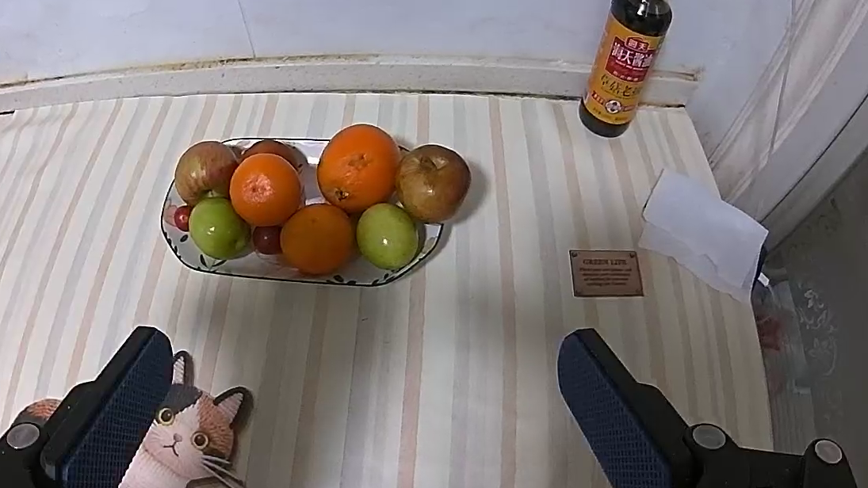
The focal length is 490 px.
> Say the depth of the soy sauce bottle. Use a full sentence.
From where the picture was taken, the soy sauce bottle is about 386 mm away.
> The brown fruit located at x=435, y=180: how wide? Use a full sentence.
From the image, the width of the brown fruit located at x=435, y=180 is estimated at 59 mm.
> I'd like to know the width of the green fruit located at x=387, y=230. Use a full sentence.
The green fruit located at x=387, y=230 measures 55 mm across.
